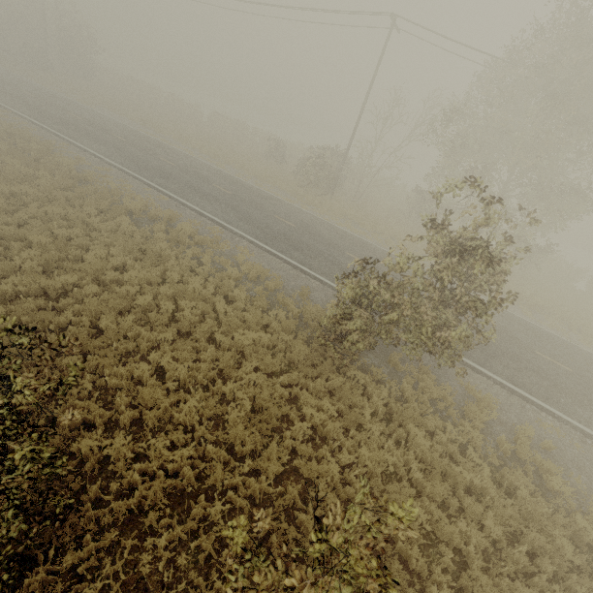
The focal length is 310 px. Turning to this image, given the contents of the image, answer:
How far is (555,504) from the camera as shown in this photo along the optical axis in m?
8.25

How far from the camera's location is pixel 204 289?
11163 mm

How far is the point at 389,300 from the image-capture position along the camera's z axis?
27.8 ft

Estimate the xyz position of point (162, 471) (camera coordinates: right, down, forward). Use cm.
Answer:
(-262, 342, 603)

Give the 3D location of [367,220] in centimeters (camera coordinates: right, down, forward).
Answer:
(541, -576, 2357)

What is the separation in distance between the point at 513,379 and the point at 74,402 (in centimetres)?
1417

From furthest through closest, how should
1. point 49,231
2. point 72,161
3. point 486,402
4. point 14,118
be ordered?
1. point 14,118
2. point 72,161
3. point 49,231
4. point 486,402

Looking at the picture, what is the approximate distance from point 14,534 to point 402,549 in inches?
258

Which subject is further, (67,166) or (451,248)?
(67,166)

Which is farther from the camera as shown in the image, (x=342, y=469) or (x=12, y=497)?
(x=342, y=469)

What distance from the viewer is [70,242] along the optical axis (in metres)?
10.9

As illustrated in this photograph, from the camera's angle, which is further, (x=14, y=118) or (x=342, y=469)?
(x=14, y=118)

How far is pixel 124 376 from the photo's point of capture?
7.60m

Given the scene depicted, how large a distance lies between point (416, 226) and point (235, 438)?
82.9 feet

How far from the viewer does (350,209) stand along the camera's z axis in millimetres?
23334

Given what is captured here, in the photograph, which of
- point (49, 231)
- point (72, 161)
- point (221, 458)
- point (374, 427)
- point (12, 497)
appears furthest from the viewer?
point (72, 161)

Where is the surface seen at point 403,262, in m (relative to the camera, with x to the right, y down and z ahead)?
(2.71, -0.86, 7.83)

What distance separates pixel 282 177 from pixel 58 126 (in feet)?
53.1

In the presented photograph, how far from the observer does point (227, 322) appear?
9.88 metres

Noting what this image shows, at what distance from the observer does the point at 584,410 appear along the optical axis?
11.5m

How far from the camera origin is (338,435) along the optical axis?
798cm
